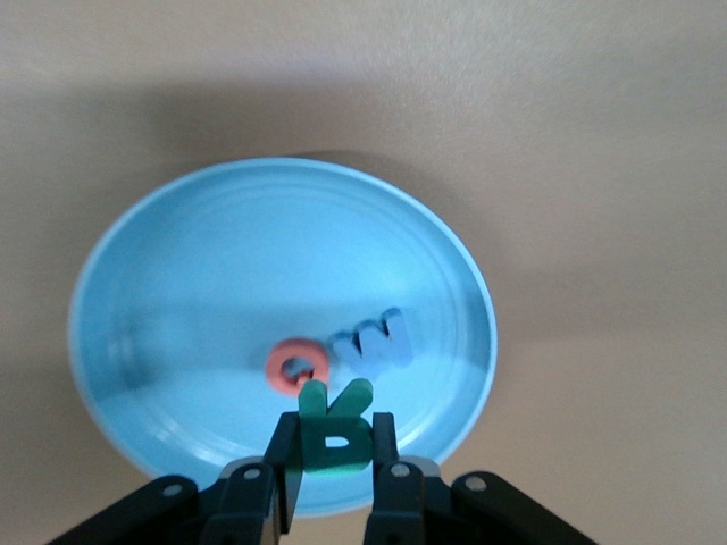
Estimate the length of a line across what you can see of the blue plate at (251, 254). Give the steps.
Actual span ≈ 19.0 cm
Edges: (69, 339), (489, 295)
Span in pixels = √((489 - 69)² + (339 - 295)²) = 422 px
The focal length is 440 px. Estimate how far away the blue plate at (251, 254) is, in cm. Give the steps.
Distance from the camera = focal length · actual span / span in pixels = 440 · 19.0 / 422 = 19.8 cm
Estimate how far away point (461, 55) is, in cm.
18.3
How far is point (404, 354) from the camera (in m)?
0.227
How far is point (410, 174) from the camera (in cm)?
20.1
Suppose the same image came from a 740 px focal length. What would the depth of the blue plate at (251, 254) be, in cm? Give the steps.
Distance from the camera = focal length · actual span / span in pixels = 740 · 19.0 / 422 = 33.3 cm
